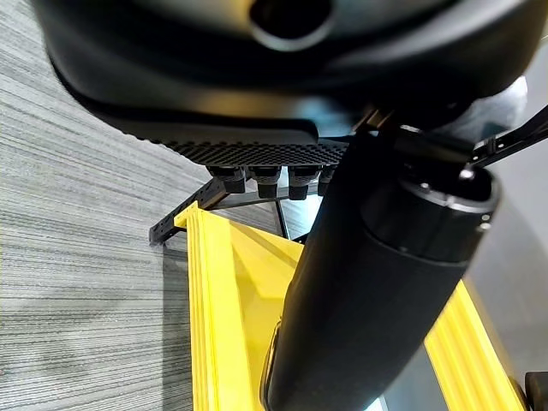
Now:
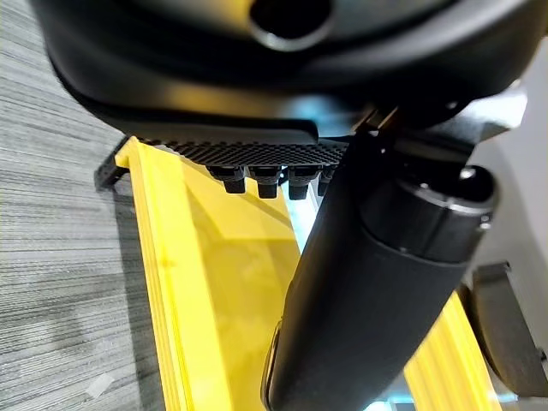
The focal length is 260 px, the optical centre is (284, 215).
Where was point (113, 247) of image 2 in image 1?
[157, 298]
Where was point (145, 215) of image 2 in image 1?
[196, 271]
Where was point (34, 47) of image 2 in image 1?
hidden
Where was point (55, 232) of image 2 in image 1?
[111, 282]
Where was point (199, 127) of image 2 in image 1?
on the gripper
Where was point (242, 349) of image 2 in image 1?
out of view
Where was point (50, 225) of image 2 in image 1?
[108, 275]
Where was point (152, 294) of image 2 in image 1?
[196, 349]
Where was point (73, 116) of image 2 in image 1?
[138, 180]
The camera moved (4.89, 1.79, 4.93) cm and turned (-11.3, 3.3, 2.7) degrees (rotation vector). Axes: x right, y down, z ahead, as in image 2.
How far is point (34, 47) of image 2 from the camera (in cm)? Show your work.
Match in image 1: hidden, so can't triangulate
Depth by eye ≈ 60.4 cm
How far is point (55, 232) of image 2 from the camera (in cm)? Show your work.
Match in image 1: (111, 282)
Lens distortion: small
Corrected for the turn = (111, 282) rotated by (11.3, -3.3, -2.7) degrees = (97, 239)
Parallax in x = 97 - 55 = 42 px
Pixels from centre = 97 - 284 = -187 px
Depth = (focal length × move right - pixels from centre × move ahead) / parallax = (260 × 4.89 - (-187) × 4.93) / 42 = (1271.4 - (-921.91)) / 42 = 2193.31 / 42 = 52.2 cm
